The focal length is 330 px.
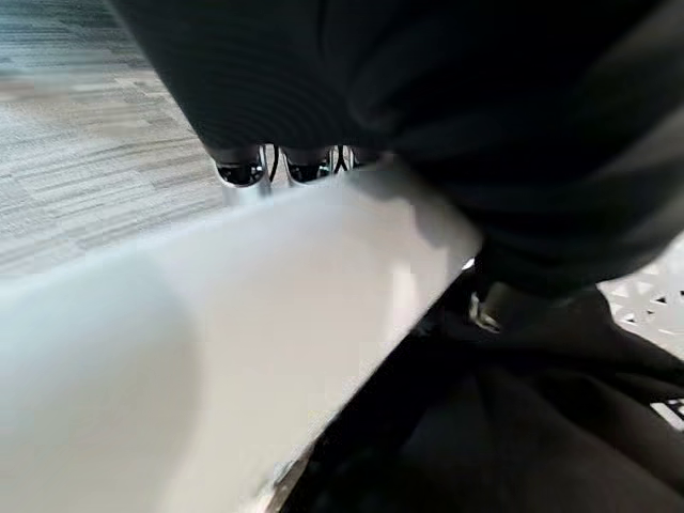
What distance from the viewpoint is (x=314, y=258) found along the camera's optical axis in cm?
6.0

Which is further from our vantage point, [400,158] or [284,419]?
[400,158]

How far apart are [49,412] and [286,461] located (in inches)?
1.26

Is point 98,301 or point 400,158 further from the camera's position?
point 400,158

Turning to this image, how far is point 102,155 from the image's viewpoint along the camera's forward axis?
803 millimetres

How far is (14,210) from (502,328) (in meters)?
0.90

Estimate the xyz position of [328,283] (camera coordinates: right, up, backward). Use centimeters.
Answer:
(-0.4, -0.1, -6.0)

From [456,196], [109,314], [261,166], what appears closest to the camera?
[109,314]

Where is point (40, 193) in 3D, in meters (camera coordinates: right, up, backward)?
(-0.645, 0.171, -0.690)

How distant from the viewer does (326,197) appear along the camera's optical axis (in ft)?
0.21

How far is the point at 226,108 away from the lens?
0.237ft

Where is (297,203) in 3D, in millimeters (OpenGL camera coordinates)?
(-10, 14, -63)

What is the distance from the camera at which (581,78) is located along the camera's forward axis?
4.2 centimetres

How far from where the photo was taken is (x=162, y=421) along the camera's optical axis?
0.143ft

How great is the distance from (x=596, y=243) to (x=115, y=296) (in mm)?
83

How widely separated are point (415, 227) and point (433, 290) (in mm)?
14

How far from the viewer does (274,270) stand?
0.185 ft

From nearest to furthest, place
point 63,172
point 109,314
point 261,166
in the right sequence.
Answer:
point 109,314
point 261,166
point 63,172

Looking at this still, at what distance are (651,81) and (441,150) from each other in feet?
0.09

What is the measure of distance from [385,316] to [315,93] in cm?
4.6

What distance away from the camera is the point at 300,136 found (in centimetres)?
7.7

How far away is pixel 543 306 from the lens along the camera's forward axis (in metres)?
0.09

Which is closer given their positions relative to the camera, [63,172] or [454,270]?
[454,270]
